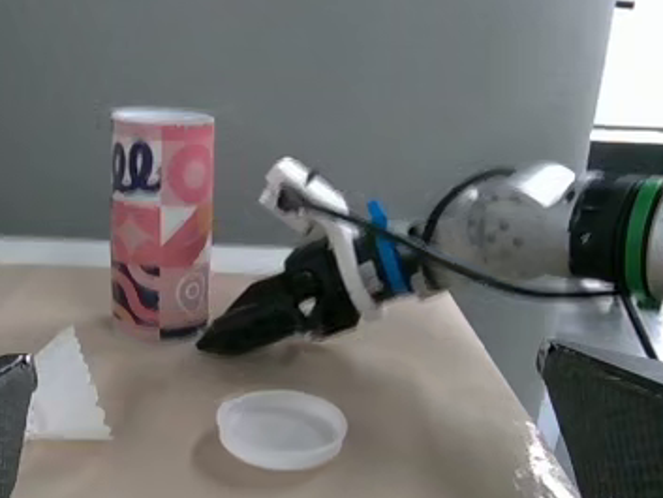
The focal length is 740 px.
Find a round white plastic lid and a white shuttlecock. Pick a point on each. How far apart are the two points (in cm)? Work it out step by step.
Round white plastic lid: at (278, 431), depth ~ 38.8 cm
White shuttlecock: at (62, 412), depth ~ 36.8 cm
Difference across the image ~ 10.9 cm
Depth difference = 38.8 - 36.8 = 2.0 cm
Straight-line distance = sqrt(difference across the image**2 + depth difference**2) = sqrt(10.9**2 + 2.0**2) = 11.1 cm
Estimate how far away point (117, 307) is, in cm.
50.8
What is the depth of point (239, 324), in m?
0.47
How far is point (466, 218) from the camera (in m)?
0.43
